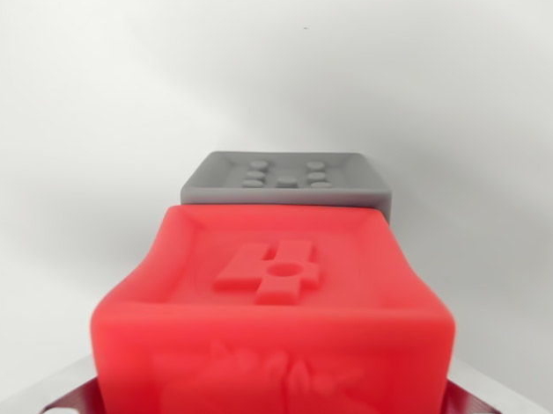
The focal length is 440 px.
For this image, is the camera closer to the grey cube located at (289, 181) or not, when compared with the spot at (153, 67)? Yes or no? Yes
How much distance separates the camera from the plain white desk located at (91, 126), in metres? 0.163
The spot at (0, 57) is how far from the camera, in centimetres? 15.6
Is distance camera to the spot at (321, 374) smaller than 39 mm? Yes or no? No
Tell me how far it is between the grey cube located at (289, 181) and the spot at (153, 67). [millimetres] 71
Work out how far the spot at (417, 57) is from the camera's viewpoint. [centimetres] 15.4
